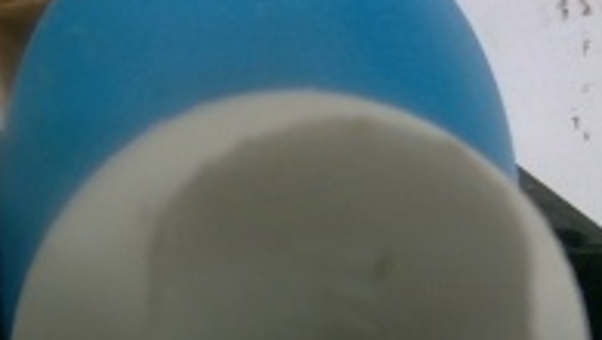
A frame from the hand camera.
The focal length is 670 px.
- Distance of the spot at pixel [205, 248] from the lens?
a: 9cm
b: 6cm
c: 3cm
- b
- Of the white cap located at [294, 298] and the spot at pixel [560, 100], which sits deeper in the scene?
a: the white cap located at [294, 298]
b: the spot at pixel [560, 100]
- b
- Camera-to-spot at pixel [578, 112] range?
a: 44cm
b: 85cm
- a
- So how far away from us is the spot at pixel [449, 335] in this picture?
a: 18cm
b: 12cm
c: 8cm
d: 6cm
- d
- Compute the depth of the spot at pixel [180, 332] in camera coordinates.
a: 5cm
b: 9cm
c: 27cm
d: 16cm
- a
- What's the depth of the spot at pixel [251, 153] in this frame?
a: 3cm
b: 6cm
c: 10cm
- b
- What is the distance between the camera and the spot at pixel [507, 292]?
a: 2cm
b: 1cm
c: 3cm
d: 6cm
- d
